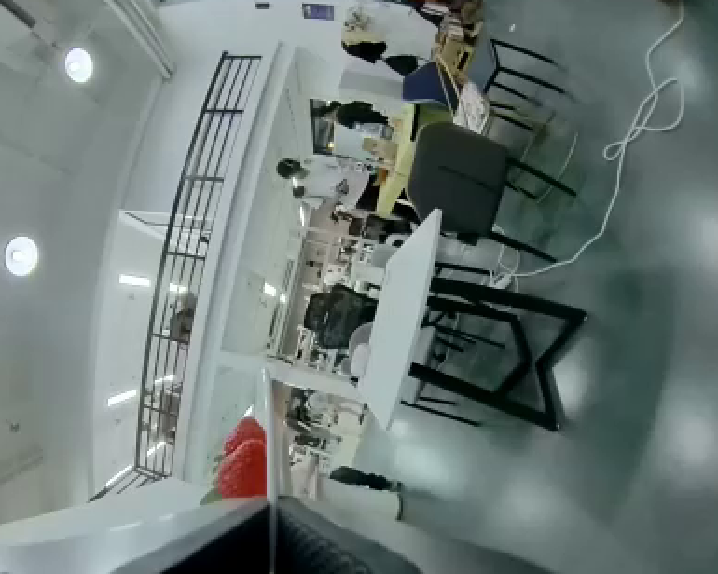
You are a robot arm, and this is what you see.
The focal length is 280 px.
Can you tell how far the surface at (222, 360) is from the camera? Close to 3.59 m.
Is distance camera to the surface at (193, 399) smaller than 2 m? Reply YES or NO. NO
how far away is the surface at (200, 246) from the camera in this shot Roughly 4.02 m from the viewpoint.
